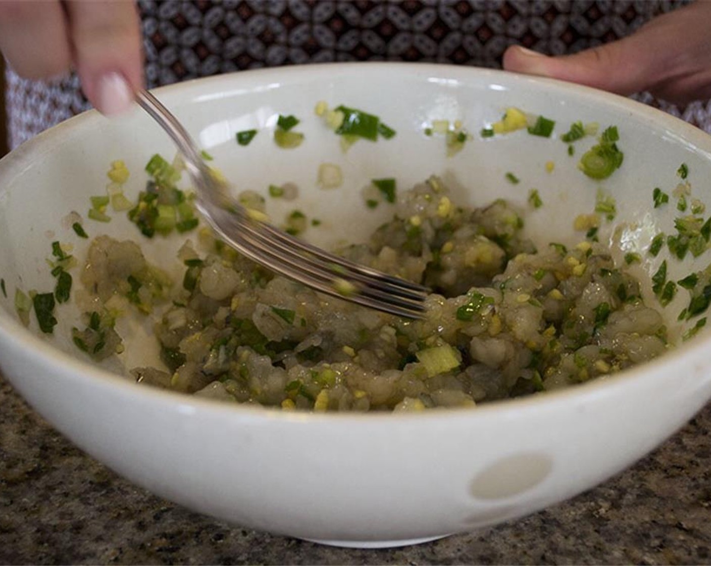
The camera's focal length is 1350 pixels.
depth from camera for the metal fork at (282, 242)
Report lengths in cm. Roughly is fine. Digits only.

42

